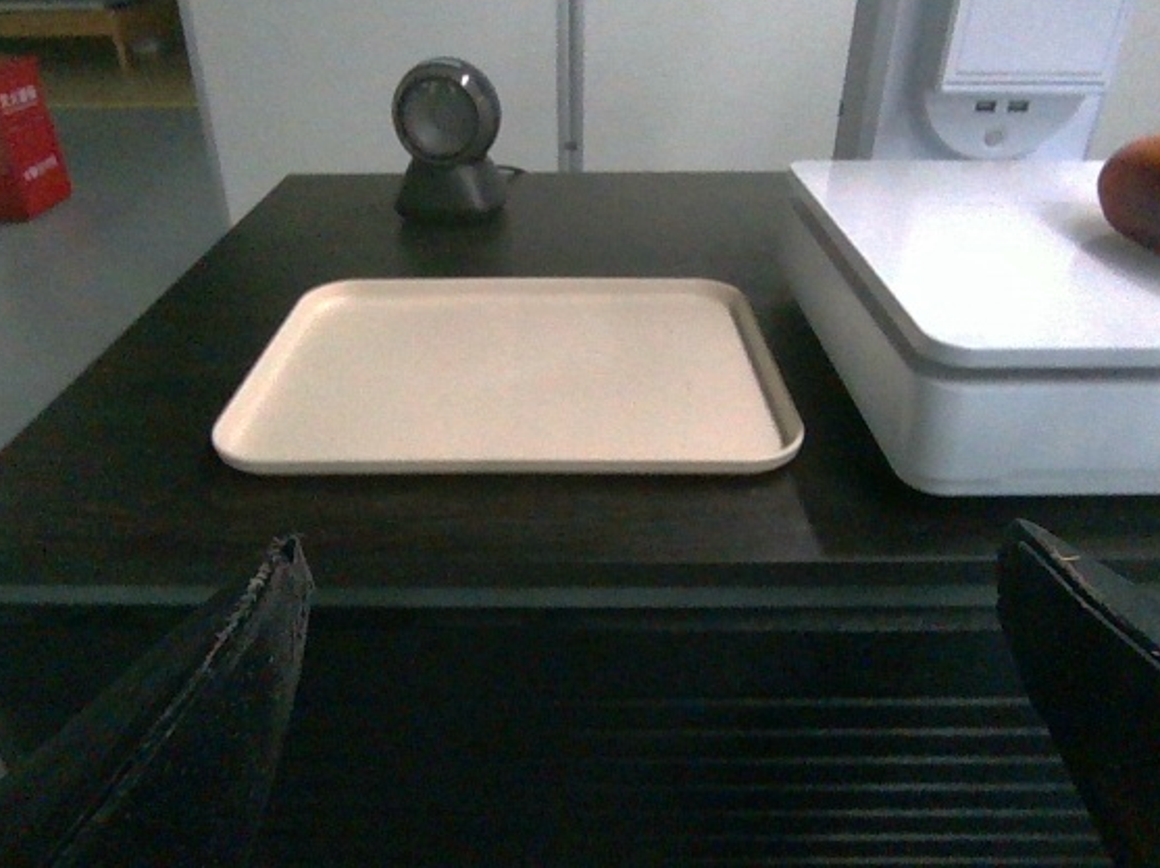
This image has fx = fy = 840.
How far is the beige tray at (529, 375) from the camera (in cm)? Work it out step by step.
Physical size ≈ 30.5 cm
Opposite edges: (246, 377), (777, 374)
Apparent size = √((777 − 246)² + (377 − 374)²) = 531 px
Distance = focal length × physical size ÷ apparent size = 840 × 30.5 ÷ 531 = 48.2 cm
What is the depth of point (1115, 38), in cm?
59.0
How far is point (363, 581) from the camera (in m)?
0.36
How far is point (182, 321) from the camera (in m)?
0.57
